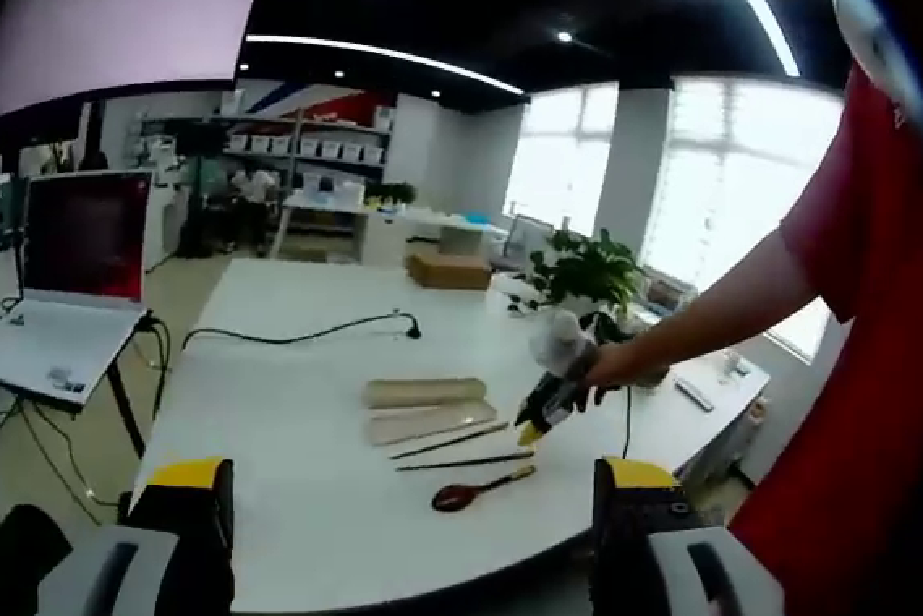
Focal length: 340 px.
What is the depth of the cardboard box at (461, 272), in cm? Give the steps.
Actual size ≈ 33.9 cm
Endpoints: (406, 267), (492, 275)
Apparent size = √((492 - 406)² + (275 - 267)²) = 86 px
Distance = focal length × actual size / apparent size = 340 × 33.9 / 86 = 134.0 cm
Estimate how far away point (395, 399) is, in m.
0.583
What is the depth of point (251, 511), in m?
0.320
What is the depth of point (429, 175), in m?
6.341
